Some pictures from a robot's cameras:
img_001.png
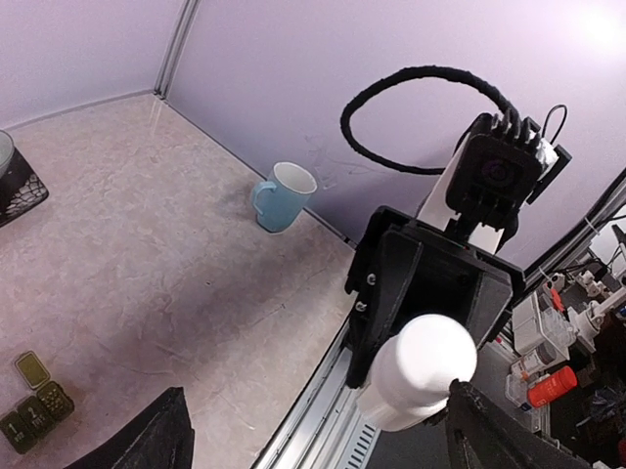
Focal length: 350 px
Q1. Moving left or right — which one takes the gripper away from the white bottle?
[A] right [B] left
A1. B

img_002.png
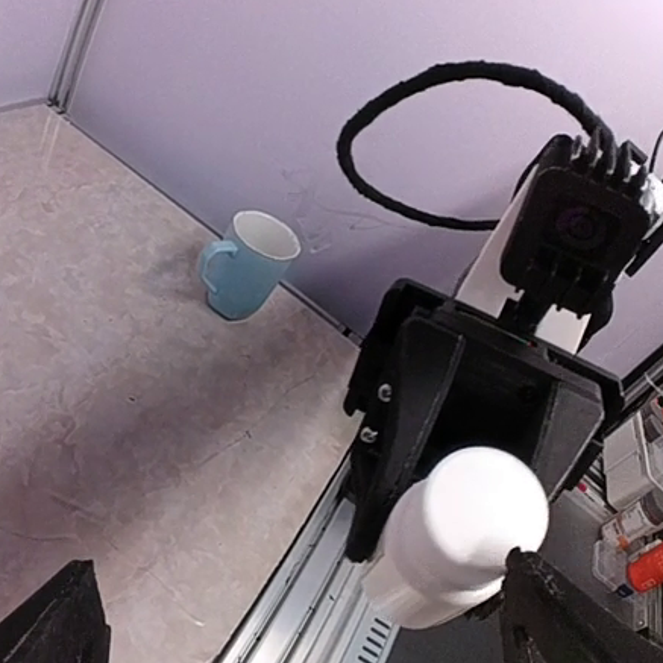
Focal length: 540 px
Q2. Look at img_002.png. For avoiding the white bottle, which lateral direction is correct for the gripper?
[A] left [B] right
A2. A

